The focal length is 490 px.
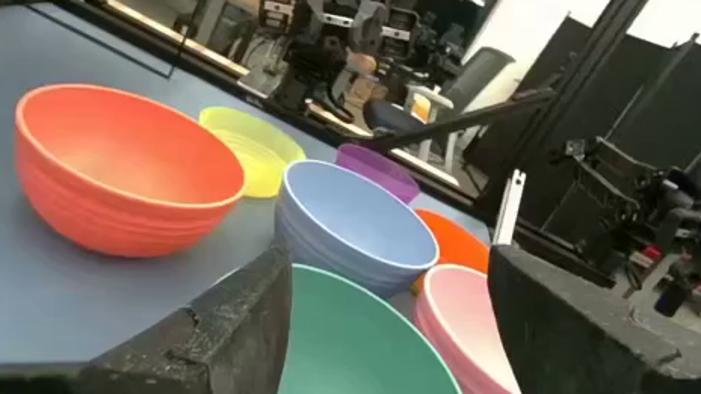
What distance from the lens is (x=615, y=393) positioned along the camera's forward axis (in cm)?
6.5

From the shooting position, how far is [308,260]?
37.2 centimetres

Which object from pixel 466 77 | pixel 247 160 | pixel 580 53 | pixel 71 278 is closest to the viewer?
pixel 71 278

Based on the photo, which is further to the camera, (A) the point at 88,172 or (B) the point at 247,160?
(B) the point at 247,160

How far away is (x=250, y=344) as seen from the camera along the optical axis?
74 millimetres

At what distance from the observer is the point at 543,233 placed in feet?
2.939

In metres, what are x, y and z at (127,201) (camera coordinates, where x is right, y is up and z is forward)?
(-0.124, -0.002, 0.270)

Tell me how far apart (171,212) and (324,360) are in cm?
12.7

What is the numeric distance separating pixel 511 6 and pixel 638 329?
3.416 metres

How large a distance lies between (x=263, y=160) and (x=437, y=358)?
1.090ft

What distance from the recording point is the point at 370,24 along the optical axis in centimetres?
57.8

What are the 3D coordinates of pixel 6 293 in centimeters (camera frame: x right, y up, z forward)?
(-18.8, -5.3, 26.5)

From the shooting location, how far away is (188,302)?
32.7cm

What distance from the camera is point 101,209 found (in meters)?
0.273

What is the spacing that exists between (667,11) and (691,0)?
0.415 feet

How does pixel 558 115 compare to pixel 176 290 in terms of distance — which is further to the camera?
pixel 558 115

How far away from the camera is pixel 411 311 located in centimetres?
46.1

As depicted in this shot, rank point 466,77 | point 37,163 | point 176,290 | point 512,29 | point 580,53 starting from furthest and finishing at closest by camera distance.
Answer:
point 512,29
point 466,77
point 580,53
point 176,290
point 37,163

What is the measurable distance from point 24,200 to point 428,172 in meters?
0.623

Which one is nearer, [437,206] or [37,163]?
[37,163]

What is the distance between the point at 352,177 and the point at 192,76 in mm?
378

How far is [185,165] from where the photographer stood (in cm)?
39.2

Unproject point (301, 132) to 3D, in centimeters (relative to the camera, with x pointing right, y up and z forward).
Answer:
(-7.5, 9.9, 74.1)
